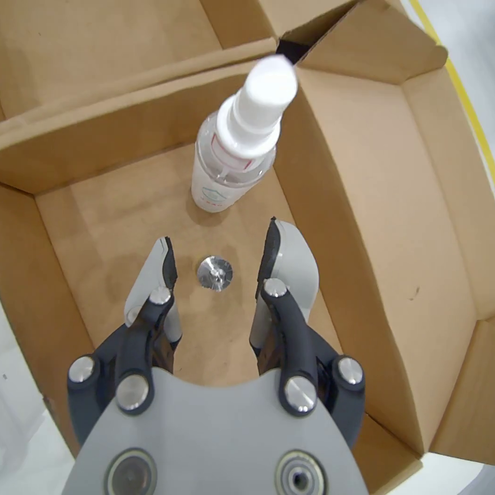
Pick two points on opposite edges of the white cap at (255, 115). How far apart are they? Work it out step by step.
Physical span ≈ 3.5 cm
Edge pixels: (226, 150), (294, 70)
Span in pixels = sqrt((294 - 226)^2 + (150 - 70)^2) = 105 px
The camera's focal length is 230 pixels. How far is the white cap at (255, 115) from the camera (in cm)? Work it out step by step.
Distance from the camera = focal length * physical span / span in pixels = 230 * 3.5 / 105 = 7.7 cm
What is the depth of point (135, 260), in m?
0.190
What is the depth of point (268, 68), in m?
0.063
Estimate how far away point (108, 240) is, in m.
0.186
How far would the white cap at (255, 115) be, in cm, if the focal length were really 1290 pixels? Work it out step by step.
Distance from the camera = focal length * physical span / span in pixels = 1290 * 3.5 / 105 = 43.0 cm
